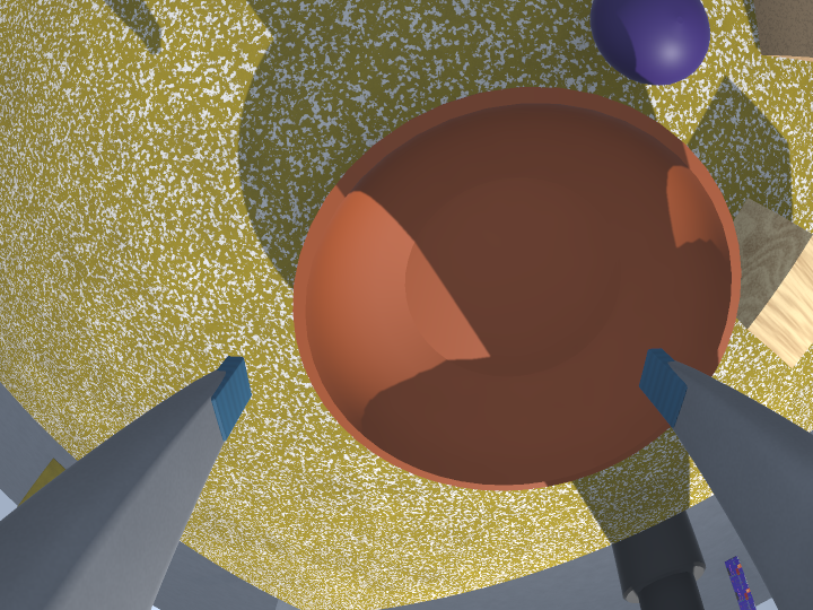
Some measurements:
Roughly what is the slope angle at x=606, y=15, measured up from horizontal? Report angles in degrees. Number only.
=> 68
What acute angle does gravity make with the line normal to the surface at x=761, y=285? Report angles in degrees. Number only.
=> 90
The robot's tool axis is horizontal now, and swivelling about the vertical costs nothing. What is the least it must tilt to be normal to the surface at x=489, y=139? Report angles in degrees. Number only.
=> 52
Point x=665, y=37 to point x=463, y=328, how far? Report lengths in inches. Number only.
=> 5.6
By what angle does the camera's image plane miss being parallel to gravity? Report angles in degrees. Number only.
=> 60
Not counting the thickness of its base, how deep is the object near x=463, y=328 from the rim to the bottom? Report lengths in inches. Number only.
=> 1.7
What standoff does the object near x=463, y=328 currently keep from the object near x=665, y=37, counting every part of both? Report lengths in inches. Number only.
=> 0.6
